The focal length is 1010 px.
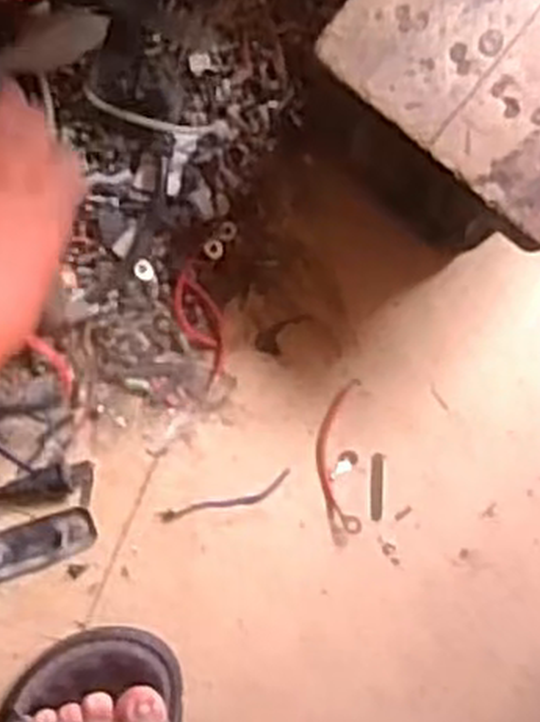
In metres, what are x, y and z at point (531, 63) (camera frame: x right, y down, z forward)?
(0.128, -0.147, 0.538)

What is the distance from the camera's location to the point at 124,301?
65.2 centimetres

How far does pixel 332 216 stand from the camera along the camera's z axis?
67.4cm

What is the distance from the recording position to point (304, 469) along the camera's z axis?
67.0 centimetres

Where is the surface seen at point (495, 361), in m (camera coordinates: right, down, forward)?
(0.143, 0.001, 0.680)

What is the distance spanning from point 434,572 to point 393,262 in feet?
0.67

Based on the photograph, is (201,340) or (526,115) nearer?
(526,115)

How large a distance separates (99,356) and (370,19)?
0.26 metres

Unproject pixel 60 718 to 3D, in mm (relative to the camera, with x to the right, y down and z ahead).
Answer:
(-133, 227, 621)

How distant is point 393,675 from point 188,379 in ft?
0.78

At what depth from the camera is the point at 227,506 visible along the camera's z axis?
666 millimetres

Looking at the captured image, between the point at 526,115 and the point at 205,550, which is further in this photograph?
the point at 205,550

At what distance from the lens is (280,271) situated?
0.67m

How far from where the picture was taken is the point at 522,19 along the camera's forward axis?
0.54 metres

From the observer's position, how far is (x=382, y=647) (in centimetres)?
67.4

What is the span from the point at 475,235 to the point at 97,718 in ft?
1.25

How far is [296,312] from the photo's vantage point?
67.4 cm

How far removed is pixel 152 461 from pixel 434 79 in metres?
0.29

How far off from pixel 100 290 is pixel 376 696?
1.063 ft

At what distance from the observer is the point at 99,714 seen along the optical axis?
0.62 meters
